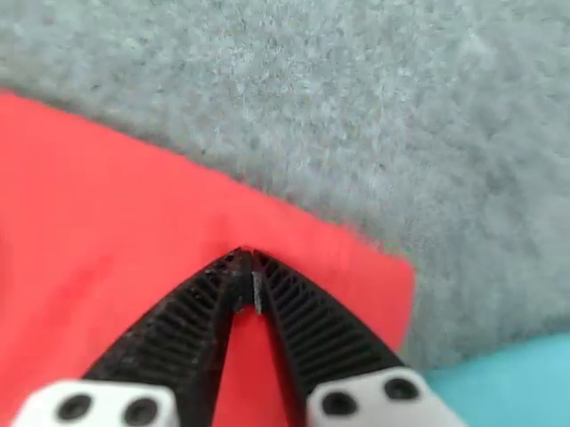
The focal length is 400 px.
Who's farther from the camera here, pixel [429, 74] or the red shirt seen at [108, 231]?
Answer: Pixel [429, 74].
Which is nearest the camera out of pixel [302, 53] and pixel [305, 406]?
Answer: Pixel [305, 406].
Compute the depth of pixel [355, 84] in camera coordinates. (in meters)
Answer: ~0.156 meters.
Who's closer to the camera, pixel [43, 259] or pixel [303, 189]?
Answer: Pixel [43, 259].
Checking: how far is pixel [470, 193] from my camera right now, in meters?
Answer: ~0.168 meters.
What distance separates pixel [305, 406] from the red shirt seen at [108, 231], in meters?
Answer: ~0.089 meters.
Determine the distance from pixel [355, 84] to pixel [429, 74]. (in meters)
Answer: ~0.032 meters.
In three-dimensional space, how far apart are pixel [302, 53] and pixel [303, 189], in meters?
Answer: ~0.051 meters.
